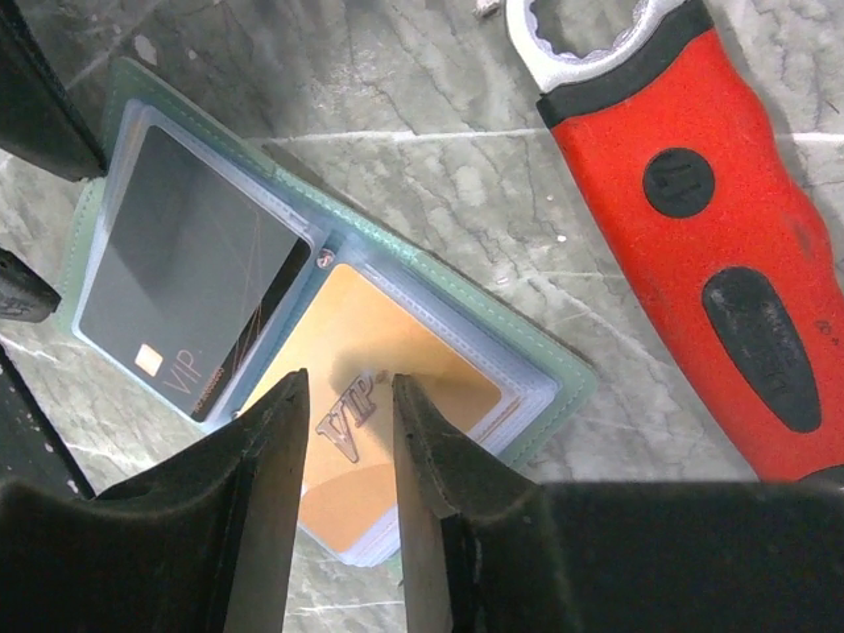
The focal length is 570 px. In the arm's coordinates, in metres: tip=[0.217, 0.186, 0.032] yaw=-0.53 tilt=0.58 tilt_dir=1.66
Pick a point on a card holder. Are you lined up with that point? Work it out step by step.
Card holder: at (326, 297)
Spot straight below the gripper: (361, 370)
Offset right in the picture ~ -0.009 m
Offset up in the picture ~ 0.020 m
Picture right, in the arm's axes = (cos(yaw), sin(yaw)) = (cos(-0.53), sin(-0.53)) = (0.863, -0.506)
Picture up, in the arm's axes = (-sin(yaw), cos(yaw)) = (0.506, 0.863)
Move = offset right * picture right + offset up * picture up = -0.009 * (0.863, -0.506) + 0.020 * (0.506, 0.863) = (0.002, 0.022) m
Goal = tip + move = (0.217, 0.186) + (0.002, 0.022) = (0.219, 0.208) m
Distance to move = sqrt(0.002**2 + 0.022**2) = 0.022 m
Lined up (within 0.02 m)? 0.022 >= 0.02, so no
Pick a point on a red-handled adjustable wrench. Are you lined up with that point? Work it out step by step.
Red-handled adjustable wrench: at (653, 112)
Spot straight below the gripper: (361, 370)
Offset right in the picture ~ 0.062 m
Offset up in the picture ~ 0.069 m
Picture right, in the arm's axes = (cos(yaw), sin(yaw)) = (cos(-0.53), sin(-0.53)) = (0.863, -0.506)
Picture up, in the arm's axes = (-sin(yaw), cos(yaw)) = (0.506, 0.863)
Move = offset right * picture right + offset up * picture up = 0.062 * (0.863, -0.506) + 0.069 * (0.506, 0.863) = (0.088, 0.028) m
Goal = tip + move = (0.217, 0.186) + (0.088, 0.028) = (0.305, 0.214) m
Distance to move = sqrt(0.088**2 + 0.028**2) = 0.092 m
Lined up (within 0.02 m)? 0.092 >= 0.02, so no
